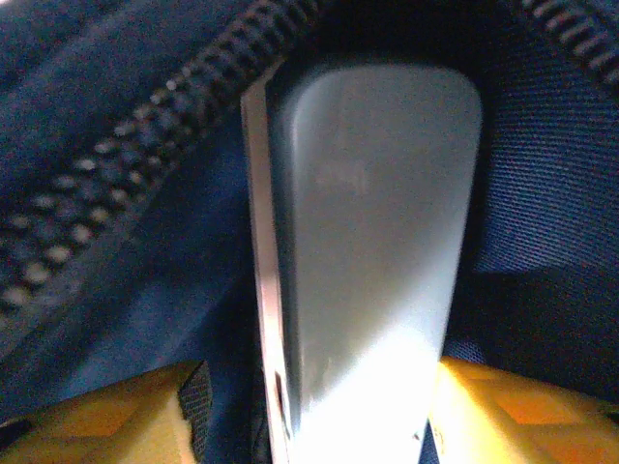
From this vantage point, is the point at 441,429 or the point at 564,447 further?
the point at 441,429

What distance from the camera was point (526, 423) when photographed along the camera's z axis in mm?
61

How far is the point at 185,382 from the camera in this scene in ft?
0.25

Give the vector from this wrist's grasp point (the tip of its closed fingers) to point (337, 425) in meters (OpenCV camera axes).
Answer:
(0.005, 0.009, -0.006)

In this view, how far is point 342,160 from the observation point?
6.2cm

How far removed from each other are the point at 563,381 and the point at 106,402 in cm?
9.1

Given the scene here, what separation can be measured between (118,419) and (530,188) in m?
0.09

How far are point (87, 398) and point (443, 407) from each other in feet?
0.24

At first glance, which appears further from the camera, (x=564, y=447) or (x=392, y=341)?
(x=392, y=341)

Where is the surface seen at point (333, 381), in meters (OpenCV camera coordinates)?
(0.005, 0.032, 0.082)

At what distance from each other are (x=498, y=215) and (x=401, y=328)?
0.03 meters

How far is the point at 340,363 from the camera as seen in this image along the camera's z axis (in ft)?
0.26

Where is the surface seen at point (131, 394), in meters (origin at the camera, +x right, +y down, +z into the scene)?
(-0.035, 0.031, 0.072)

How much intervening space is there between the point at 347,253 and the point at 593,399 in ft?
0.17

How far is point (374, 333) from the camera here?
0.254 feet

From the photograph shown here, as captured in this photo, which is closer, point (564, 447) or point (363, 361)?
point (564, 447)

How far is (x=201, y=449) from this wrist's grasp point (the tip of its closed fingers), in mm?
31

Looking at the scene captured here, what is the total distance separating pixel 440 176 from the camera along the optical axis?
6.5 cm

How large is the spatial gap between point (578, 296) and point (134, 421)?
0.277 ft

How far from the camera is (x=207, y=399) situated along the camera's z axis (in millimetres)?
90

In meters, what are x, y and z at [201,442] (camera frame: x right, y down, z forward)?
(-0.025, 0.048, 0.086)

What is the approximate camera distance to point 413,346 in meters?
0.08

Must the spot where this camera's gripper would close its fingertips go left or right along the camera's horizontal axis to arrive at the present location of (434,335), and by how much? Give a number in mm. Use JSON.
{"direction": "right", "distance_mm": 25}

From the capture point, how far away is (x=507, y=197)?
79 mm
